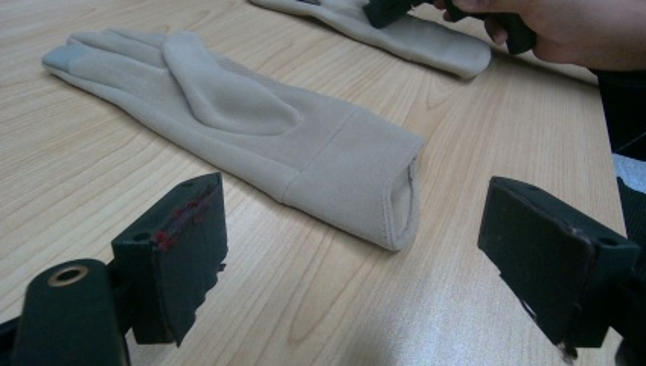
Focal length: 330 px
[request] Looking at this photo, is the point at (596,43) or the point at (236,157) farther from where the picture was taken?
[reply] The point at (596,43)
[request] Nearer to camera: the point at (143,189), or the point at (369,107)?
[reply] The point at (143,189)
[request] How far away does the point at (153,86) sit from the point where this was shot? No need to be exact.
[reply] 0.20 m
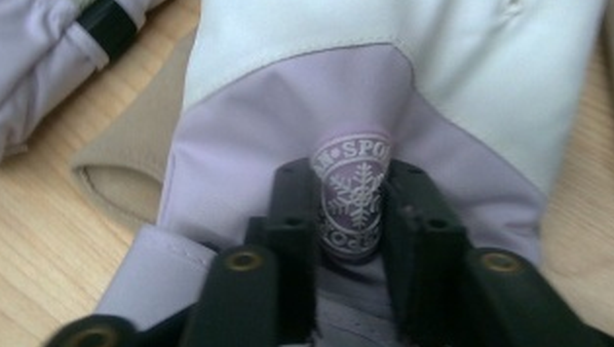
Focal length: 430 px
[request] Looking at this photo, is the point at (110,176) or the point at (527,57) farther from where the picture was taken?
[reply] The point at (110,176)
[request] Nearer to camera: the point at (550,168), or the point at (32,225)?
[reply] The point at (550,168)
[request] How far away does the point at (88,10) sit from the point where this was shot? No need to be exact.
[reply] 0.14 m
